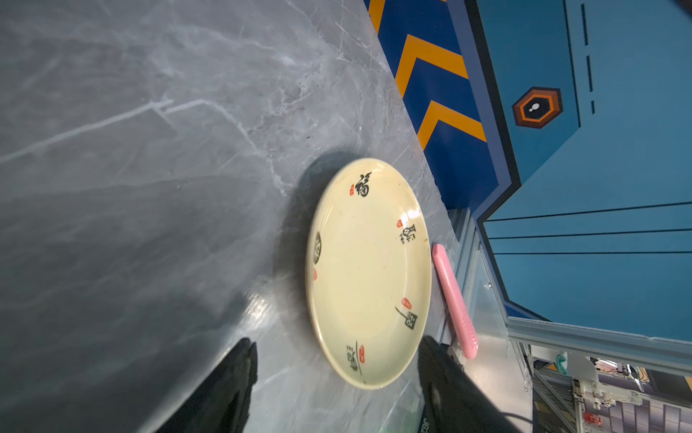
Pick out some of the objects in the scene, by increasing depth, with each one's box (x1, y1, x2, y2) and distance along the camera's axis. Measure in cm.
cream oval plate: [306, 158, 431, 389], 19.2 cm
pink plastic handle: [432, 244, 479, 359], 29.3 cm

